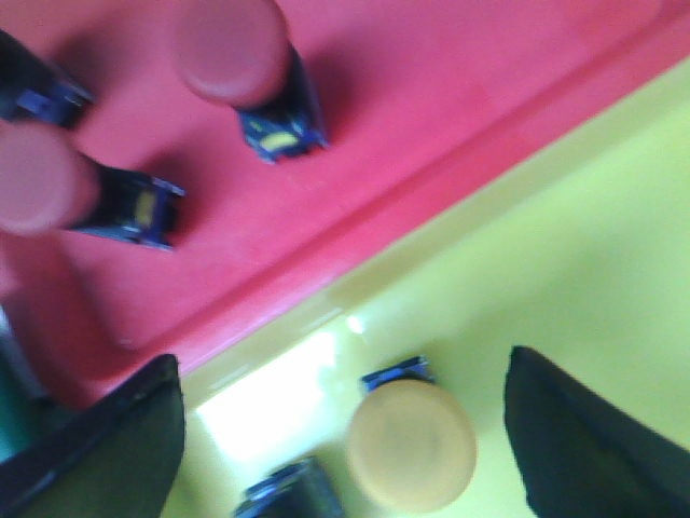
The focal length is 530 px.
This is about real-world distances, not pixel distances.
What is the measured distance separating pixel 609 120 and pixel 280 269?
148 mm

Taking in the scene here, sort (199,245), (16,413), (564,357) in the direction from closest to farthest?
(16,413)
(564,357)
(199,245)

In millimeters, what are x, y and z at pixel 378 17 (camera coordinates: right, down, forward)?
(17, -103, 241)

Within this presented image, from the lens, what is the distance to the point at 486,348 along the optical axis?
225 millimetres

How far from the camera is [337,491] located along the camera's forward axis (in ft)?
0.747

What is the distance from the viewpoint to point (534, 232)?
225 millimetres

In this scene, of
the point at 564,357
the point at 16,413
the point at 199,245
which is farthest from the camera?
the point at 199,245

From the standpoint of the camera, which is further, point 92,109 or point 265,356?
point 92,109

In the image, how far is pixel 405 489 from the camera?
0.154m

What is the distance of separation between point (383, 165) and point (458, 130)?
0.036 m

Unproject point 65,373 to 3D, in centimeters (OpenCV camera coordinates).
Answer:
(-11.3, 5.2, 21.9)

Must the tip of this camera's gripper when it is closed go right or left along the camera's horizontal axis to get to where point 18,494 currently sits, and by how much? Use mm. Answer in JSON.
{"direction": "left", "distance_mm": 42}

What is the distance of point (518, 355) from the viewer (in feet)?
0.360

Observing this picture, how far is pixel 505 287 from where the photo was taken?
225mm

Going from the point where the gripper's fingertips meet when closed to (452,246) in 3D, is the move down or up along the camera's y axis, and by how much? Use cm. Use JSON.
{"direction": "up", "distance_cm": 3.2}

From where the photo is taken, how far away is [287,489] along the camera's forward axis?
0.200 metres

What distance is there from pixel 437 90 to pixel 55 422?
0.206 metres

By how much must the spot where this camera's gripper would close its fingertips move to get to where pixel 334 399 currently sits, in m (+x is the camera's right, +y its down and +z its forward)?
(-0.006, 0.035, 0.114)

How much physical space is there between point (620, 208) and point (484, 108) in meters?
0.070

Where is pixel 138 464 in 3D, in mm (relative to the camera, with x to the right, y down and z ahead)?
(-34, 37, 91)

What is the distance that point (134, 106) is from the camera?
0.255 m

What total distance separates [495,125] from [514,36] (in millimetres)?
41

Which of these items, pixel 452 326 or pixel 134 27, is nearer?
pixel 452 326

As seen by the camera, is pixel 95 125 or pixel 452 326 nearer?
pixel 452 326

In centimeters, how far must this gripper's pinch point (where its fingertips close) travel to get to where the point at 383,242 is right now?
9.4

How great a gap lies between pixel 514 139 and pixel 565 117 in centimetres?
1.9

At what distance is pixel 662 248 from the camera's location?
0.218 meters
